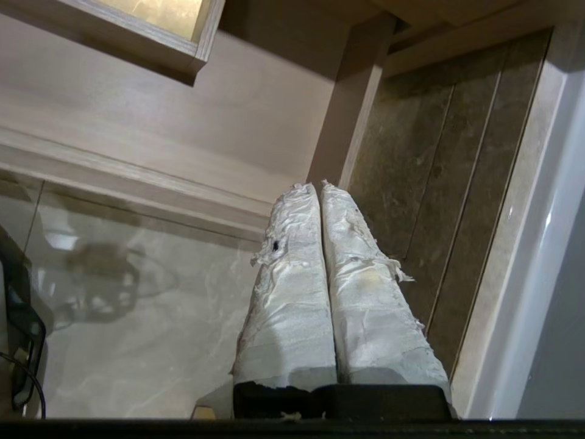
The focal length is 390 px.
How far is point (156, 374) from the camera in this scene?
0.895 metres

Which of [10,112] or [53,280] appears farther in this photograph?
[53,280]

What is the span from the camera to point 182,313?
89.7 cm

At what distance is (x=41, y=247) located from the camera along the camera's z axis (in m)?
0.746

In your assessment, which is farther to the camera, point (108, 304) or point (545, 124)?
point (108, 304)

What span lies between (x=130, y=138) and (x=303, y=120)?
29.9 cm

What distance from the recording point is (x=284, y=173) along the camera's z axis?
2.322ft

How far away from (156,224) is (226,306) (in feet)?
0.861

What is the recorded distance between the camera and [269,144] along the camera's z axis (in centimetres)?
69.0

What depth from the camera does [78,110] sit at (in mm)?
550

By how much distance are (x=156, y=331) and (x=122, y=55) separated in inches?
23.17

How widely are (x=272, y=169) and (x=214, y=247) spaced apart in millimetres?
293

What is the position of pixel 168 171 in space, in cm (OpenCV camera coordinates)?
(-19.8, -7.6, 62.0)

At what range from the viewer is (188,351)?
0.922 meters

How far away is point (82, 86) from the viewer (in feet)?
1.796

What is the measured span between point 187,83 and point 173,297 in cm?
48.4

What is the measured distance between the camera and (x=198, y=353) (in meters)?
0.932

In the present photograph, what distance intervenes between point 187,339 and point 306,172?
49.6 centimetres

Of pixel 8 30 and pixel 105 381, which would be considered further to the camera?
pixel 105 381

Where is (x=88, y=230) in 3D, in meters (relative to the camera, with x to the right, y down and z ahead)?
(-0.405, 0.021, 0.767)

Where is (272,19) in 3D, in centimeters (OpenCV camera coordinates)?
(-3.4, -34.1, 66.7)
